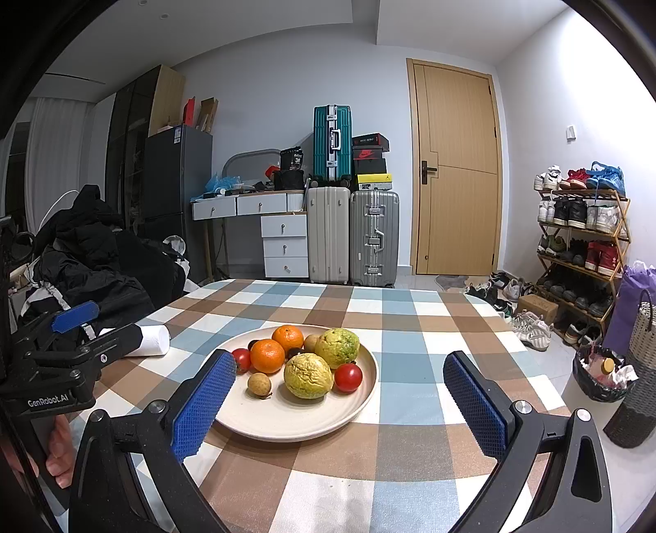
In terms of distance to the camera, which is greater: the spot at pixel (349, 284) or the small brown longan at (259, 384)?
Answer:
spot at pixel (349, 284)
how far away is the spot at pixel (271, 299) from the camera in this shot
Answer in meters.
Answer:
0.53
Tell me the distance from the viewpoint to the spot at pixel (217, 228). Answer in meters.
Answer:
2.30
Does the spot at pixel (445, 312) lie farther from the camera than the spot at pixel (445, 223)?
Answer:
No.
